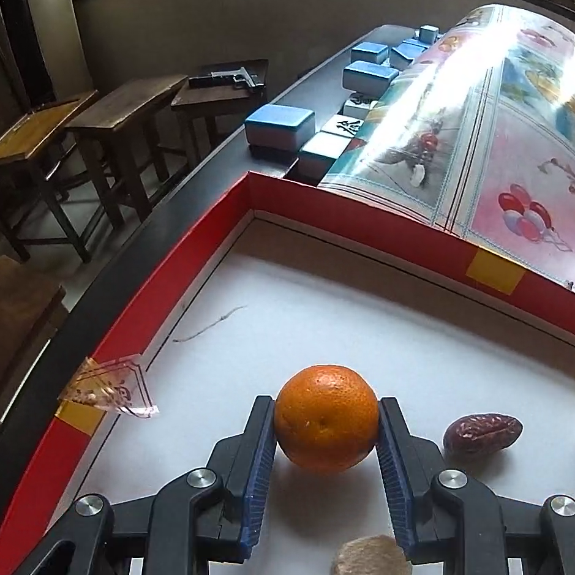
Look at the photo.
Q1. If you walked around to the far side and faced the camera, would the date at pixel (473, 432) be on your right or left relative to the brown round fruit at pixel (327, 418)? Return JSON.
A1. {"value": "left"}

Q2. Suppose the brown round fruit at pixel (327, 418) is to be moved into the date's column of the photo. Is the needed shift toward the right? Return JSON.
A2. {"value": "yes"}

